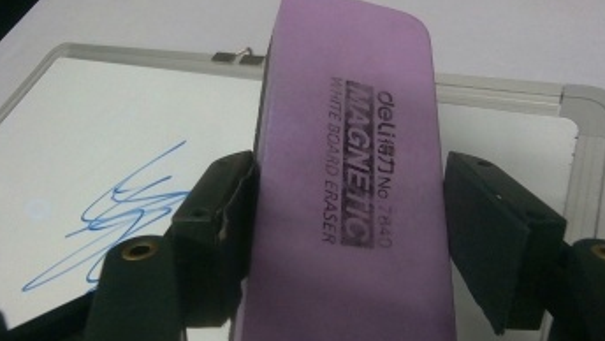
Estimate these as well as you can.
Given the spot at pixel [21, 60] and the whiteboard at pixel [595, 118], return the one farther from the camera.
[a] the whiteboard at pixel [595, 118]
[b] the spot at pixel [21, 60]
[b]
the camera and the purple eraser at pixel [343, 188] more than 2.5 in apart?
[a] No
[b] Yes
[b]
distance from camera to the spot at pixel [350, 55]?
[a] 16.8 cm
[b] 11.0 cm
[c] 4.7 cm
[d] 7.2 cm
[b]
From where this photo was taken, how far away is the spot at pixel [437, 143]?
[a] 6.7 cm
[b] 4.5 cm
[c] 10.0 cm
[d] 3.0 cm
[c]
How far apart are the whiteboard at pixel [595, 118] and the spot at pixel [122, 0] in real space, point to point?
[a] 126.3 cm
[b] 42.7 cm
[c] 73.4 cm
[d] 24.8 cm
[b]
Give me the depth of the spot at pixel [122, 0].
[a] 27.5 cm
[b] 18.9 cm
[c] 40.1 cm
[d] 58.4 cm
[c]
